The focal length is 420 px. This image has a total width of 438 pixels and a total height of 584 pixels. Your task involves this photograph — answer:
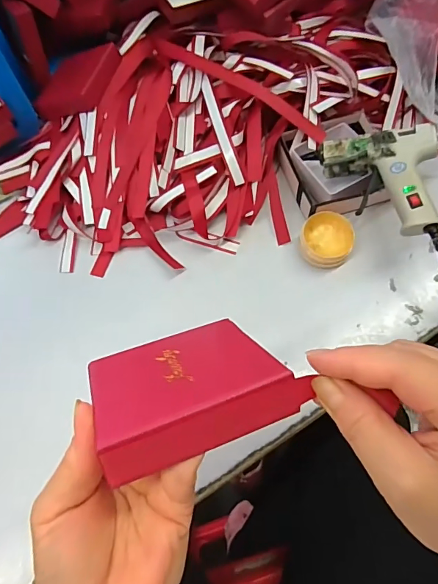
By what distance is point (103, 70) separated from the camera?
0.500 meters

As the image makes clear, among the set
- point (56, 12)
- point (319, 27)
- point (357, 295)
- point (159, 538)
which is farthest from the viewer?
point (319, 27)

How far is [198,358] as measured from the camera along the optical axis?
0.728ft

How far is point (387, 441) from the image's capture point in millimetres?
169

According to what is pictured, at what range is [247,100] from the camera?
460 mm

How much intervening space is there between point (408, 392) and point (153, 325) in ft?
0.978

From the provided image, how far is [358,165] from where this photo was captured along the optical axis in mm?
435

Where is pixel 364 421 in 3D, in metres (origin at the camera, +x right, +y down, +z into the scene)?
(0.061, 0.054, 0.176)

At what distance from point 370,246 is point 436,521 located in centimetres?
32.8

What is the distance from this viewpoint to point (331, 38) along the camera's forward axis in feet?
1.747

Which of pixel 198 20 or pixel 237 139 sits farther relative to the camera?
pixel 198 20

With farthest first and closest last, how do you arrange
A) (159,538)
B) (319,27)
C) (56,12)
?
(319,27)
(56,12)
(159,538)

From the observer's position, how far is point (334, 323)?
1.344ft

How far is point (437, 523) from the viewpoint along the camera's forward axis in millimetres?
159

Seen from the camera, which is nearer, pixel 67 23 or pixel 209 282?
pixel 209 282

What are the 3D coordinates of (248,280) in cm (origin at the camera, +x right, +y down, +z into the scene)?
(3.0, -1.2, 43.5)

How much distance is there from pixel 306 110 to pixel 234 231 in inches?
6.11

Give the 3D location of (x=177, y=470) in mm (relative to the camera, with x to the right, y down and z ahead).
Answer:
(-18, 79, 186)

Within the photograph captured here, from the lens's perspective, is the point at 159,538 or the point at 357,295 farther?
the point at 357,295

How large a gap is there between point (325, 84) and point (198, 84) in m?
0.145

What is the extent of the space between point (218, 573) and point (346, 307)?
416 millimetres

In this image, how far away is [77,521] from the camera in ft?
0.602

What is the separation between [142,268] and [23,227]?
0.147m
